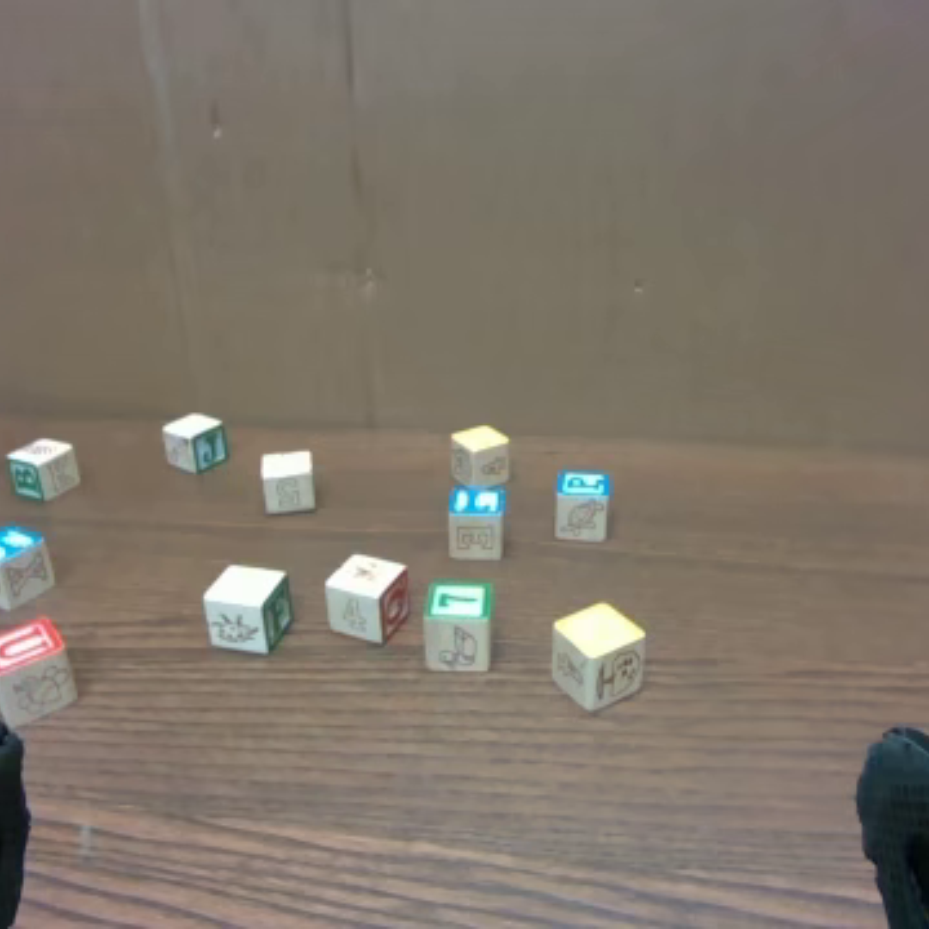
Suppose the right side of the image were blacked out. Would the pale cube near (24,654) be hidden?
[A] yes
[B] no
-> [B]
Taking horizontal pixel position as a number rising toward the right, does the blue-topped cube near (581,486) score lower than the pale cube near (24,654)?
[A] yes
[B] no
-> [B]
